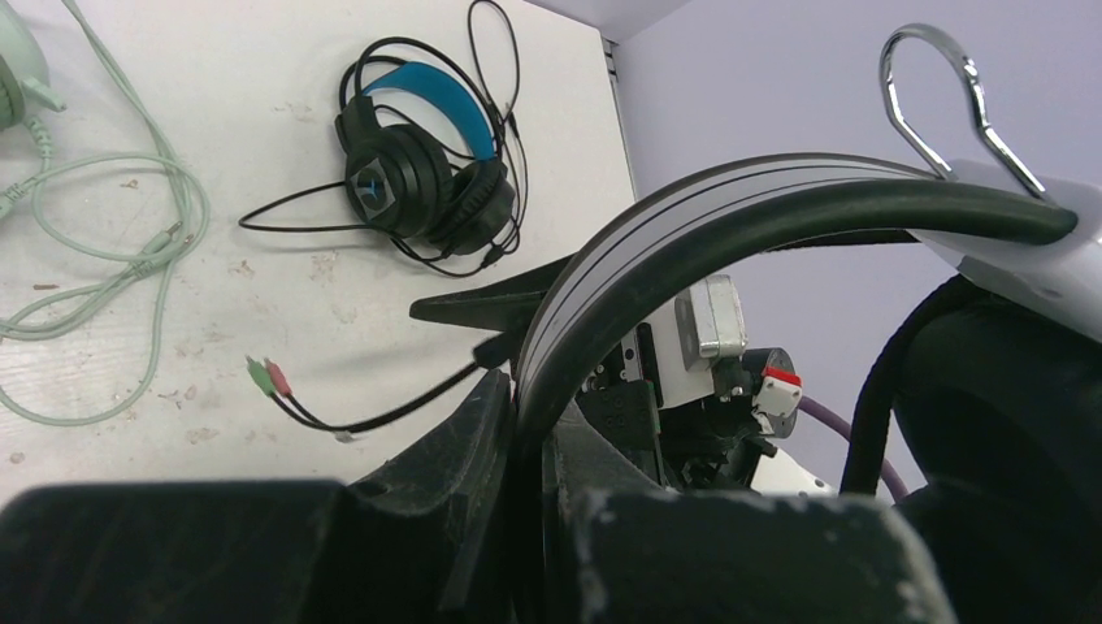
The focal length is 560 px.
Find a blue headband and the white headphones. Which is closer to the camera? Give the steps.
Blue headband: at (415, 78), depth ≈ 57.7 cm
White headphones: at (33, 81), depth ≈ 32.0 cm
Comparison: 32.0 < 57.7
Answer: white headphones
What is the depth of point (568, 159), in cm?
78.1
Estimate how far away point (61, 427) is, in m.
0.365
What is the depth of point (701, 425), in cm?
35.6
